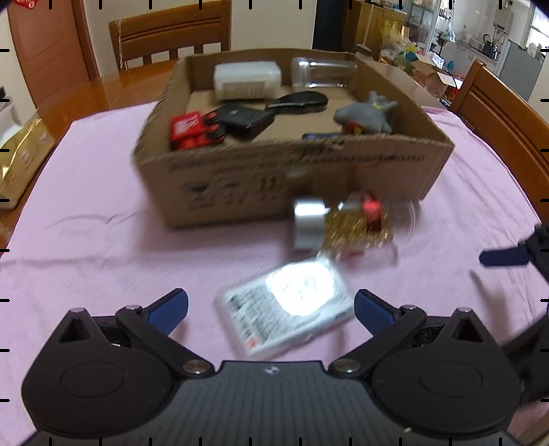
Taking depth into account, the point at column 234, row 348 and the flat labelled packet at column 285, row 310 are 4.2 cm apart.
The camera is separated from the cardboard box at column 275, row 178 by 17.2 cm.
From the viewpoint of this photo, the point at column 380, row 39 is 260.7 cm away.
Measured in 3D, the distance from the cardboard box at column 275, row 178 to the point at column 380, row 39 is 392.7 cm.
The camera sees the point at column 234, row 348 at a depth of 15.2 cm.
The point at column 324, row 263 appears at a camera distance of 18.6 cm.
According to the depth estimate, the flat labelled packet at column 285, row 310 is 16.4 cm from the camera.
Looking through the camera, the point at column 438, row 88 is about 219.7 cm away.
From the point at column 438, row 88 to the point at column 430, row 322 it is 332.8 cm.
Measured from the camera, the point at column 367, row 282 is 18.2 cm away.
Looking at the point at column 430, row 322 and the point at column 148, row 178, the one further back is the point at column 148, row 178.
